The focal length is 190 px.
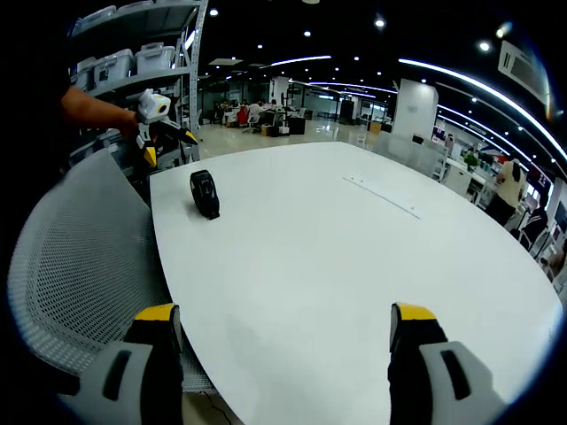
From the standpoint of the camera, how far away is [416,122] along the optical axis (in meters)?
3.651

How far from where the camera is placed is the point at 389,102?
4.475 m

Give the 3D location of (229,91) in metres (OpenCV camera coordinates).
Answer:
(-1.996, -4.443, 5.185)

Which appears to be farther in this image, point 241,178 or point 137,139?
point 241,178

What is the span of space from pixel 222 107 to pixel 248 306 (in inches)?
264.42

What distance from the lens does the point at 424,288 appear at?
250 millimetres

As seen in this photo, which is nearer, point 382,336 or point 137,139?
point 382,336

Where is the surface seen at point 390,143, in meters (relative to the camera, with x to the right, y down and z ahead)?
(0.703, -0.511, 1.054)

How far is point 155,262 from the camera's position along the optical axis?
28.6 centimetres

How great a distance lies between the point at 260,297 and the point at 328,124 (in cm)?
616.4

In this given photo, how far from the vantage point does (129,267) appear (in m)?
0.206

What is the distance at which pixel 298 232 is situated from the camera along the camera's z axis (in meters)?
0.360

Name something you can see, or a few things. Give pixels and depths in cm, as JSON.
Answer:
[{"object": "case", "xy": [205, 194], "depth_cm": 36.1}]

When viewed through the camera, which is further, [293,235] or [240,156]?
[240,156]

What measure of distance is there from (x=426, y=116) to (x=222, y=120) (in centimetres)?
615.7

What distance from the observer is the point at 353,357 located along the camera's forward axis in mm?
170

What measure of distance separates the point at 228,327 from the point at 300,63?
690.7 cm

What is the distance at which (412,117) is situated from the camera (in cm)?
367.4
